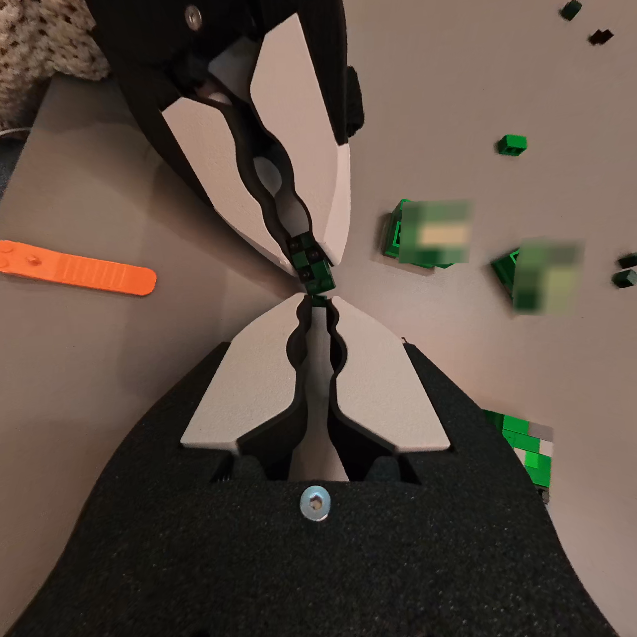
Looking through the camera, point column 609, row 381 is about 18.3cm away.
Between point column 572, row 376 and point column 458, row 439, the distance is 17.9cm.
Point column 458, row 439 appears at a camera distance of 6.4cm.
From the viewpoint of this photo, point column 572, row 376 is 17.9cm away.
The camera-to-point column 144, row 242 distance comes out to 15.3cm.
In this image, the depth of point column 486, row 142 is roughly 20.0cm.
